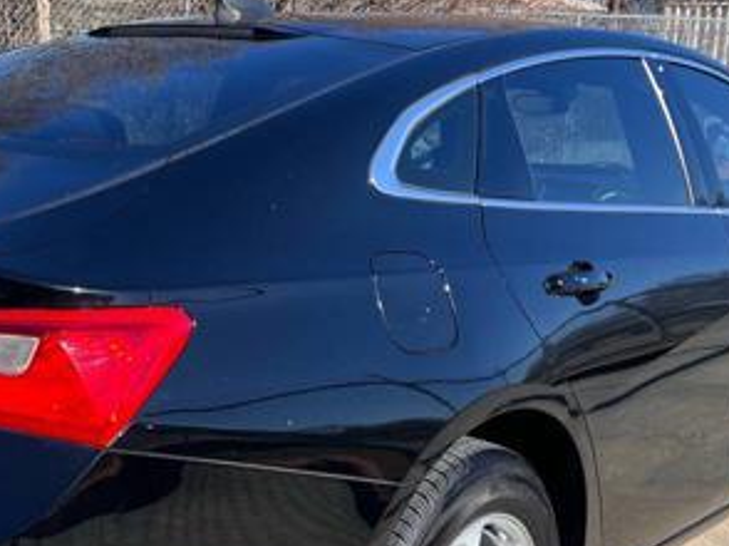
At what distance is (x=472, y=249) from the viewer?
8.69 feet

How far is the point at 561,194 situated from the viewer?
309 cm

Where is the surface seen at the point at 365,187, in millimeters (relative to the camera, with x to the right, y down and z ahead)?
(1, -163, 2507)

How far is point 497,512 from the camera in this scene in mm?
2671

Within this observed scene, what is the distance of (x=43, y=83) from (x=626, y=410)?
153 cm

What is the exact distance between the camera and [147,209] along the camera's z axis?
2.17 meters

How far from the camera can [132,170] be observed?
227 cm

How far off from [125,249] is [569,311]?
3.73 ft

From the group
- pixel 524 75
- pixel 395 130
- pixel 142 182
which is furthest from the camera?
pixel 524 75

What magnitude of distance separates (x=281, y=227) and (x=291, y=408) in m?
0.33

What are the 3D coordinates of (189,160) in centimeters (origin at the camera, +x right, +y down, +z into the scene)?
(-31, -20, 232)

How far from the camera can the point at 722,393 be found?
3.55m

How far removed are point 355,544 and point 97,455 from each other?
557 mm

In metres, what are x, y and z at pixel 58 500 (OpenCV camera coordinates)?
(-0.46, 0.34, 1.92)

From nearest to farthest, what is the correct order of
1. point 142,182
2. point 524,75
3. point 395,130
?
point 142,182 → point 395,130 → point 524,75

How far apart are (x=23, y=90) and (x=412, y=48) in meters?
0.88

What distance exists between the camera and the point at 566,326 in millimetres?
2832

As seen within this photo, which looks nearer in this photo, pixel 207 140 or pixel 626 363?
pixel 207 140

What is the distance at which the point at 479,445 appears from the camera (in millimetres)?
2634

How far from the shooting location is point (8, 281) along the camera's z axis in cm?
195

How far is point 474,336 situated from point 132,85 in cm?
94

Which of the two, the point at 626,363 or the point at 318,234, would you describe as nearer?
the point at 318,234

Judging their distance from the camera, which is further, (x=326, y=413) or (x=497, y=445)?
(x=497, y=445)
